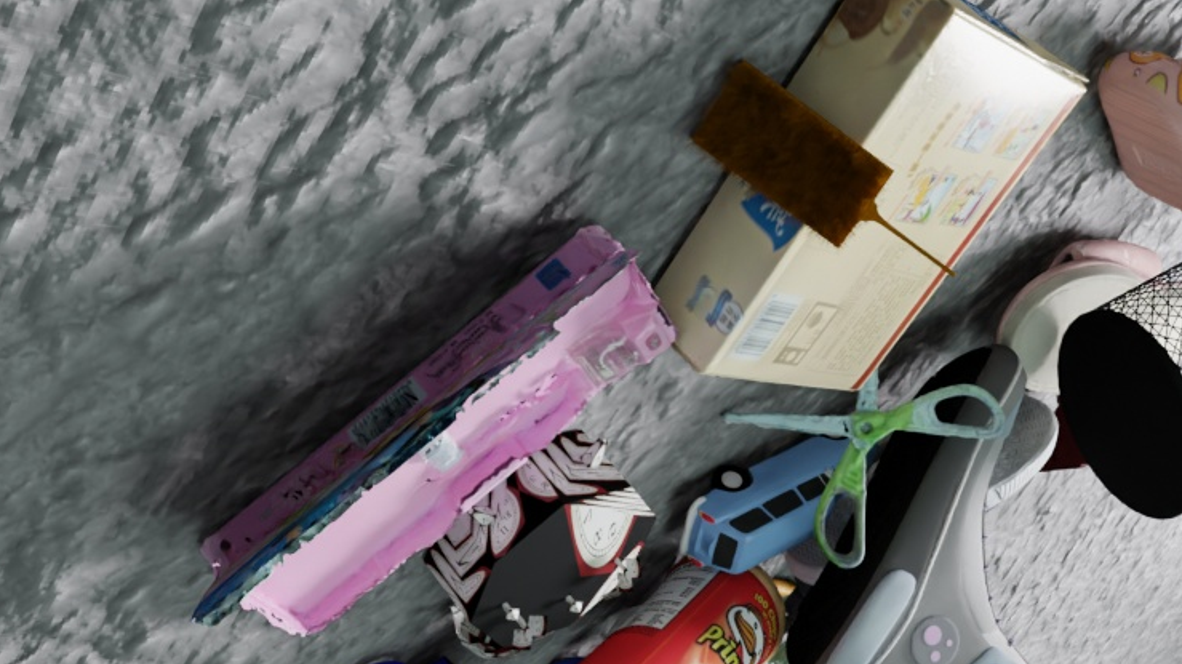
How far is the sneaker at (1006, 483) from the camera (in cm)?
104.5
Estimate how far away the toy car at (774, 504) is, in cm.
92.7
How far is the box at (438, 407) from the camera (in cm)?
63.1
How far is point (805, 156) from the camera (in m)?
0.640
